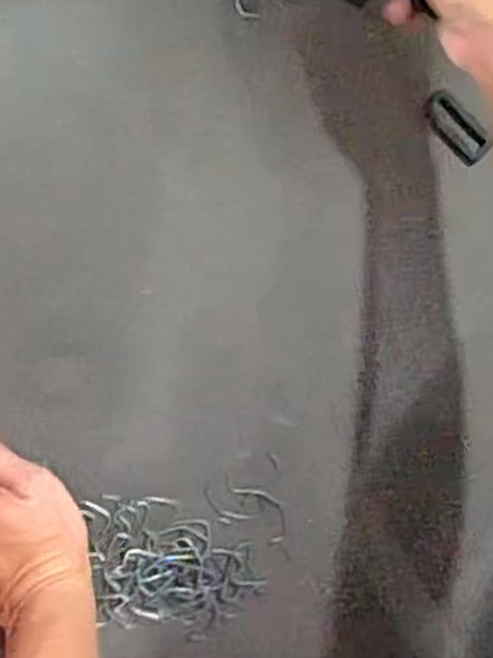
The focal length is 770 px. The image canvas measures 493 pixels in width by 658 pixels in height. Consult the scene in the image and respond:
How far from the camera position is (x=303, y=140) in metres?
0.451

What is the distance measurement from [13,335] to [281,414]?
6.48 inches

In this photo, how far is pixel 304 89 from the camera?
0.445m

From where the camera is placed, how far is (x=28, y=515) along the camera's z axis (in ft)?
1.422

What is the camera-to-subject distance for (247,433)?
1.540ft

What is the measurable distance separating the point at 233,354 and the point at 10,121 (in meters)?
0.189

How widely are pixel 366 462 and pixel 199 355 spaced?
120mm

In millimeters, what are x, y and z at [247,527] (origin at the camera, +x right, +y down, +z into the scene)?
(2, 117, 473)

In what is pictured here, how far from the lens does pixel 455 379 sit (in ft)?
1.548

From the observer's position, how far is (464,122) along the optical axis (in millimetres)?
439

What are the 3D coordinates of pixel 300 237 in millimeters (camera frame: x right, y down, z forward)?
(33, -56, 461)

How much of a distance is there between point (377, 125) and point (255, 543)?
0.858ft

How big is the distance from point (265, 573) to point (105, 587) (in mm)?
93

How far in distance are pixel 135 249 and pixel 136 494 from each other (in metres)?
0.143

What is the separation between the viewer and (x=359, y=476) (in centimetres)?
47.0

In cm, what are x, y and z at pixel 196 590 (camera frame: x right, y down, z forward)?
(-2.8, 15.1, 47.1)

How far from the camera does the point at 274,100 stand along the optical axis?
0.447m

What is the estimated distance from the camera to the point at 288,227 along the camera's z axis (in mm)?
461
